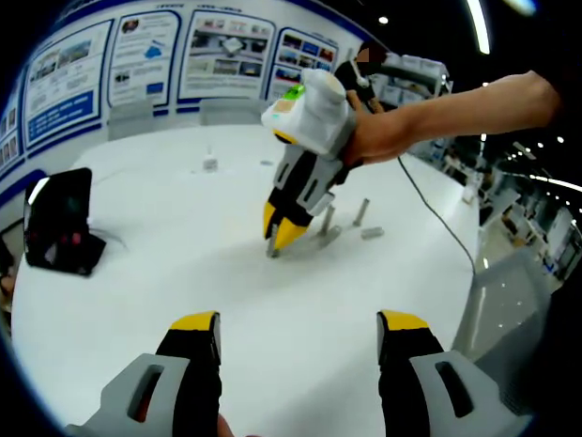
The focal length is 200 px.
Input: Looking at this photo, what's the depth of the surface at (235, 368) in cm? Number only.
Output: 14.3
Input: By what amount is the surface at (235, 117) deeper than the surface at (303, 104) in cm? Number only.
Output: 82.7
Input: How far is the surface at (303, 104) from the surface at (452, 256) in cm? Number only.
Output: 46.6
